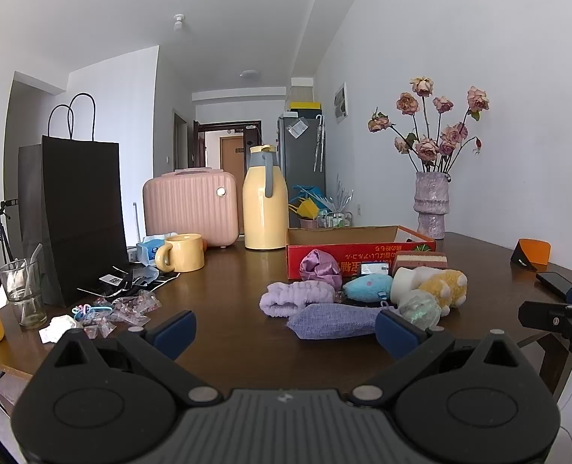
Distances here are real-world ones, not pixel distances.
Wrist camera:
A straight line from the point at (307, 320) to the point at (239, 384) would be 10.7 cm long.
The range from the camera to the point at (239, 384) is 25.3 cm.
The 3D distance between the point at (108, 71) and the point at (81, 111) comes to 59.3 cm.
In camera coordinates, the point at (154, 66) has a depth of 256.9 cm.
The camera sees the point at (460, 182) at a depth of 100.9 cm.
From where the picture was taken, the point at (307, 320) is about 31.2 cm away.
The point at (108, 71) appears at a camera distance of 249.0 cm.
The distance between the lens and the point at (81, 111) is 252.5 cm.
